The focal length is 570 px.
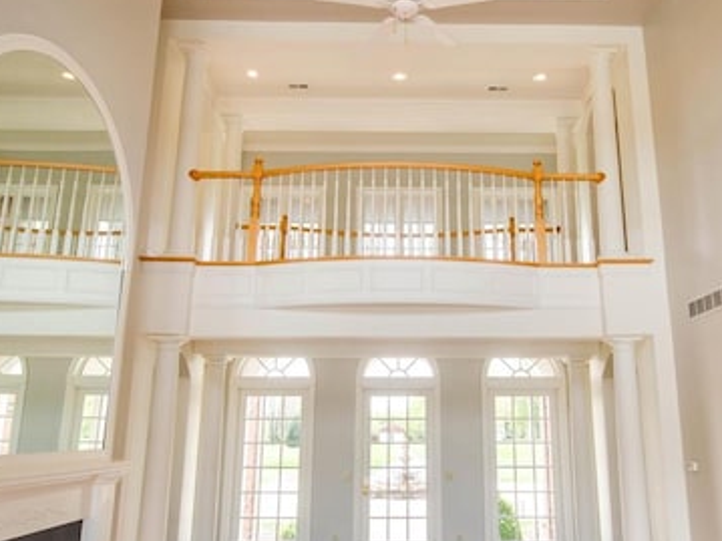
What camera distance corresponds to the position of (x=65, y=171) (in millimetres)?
3265

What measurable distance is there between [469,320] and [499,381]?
10.0ft

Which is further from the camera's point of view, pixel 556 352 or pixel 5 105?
pixel 556 352

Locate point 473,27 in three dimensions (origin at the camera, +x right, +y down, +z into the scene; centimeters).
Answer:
(112, -235, 562)

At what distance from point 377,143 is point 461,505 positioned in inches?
192

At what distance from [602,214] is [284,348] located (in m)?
3.12

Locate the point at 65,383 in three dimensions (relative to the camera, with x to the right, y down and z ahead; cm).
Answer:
(-152, 59, 305)

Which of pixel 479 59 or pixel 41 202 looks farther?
pixel 479 59

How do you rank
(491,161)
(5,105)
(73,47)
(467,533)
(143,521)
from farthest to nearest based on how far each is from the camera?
1. (491,161)
2. (467,533)
3. (143,521)
4. (73,47)
5. (5,105)

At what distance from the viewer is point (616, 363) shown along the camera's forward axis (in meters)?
4.57

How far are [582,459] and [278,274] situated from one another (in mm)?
3736

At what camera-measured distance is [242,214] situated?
6.75 m

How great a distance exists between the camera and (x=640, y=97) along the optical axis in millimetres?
5212

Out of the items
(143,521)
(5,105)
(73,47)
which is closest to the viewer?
(5,105)

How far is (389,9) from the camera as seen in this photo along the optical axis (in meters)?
4.08

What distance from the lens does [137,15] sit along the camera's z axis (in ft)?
13.8

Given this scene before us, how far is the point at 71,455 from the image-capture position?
311cm

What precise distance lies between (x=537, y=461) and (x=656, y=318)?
326 cm

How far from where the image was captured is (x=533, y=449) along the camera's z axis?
7.07 meters

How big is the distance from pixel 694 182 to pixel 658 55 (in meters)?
1.45

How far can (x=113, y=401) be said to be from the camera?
3.55 metres

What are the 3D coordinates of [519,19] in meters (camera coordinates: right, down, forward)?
(1.55, -2.40, 5.52)

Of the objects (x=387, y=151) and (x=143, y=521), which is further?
(x=387, y=151)
